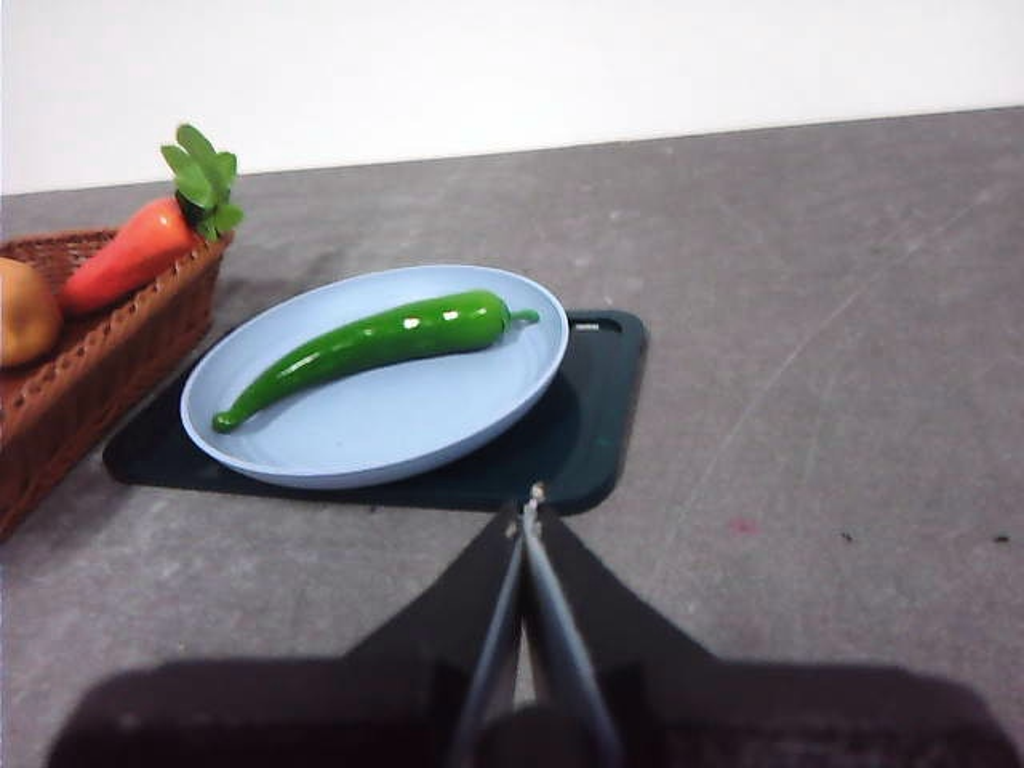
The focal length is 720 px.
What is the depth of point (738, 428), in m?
0.332
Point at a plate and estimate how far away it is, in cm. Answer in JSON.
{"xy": [392, 423], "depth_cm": 36.2}
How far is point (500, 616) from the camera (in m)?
0.093
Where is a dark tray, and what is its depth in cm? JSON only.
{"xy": [567, 444], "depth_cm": 33.4}
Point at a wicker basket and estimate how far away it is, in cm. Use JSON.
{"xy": [61, 400], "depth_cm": 33.9}
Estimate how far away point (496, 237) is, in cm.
55.8
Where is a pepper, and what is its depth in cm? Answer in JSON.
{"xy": [468, 320], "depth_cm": 39.3}
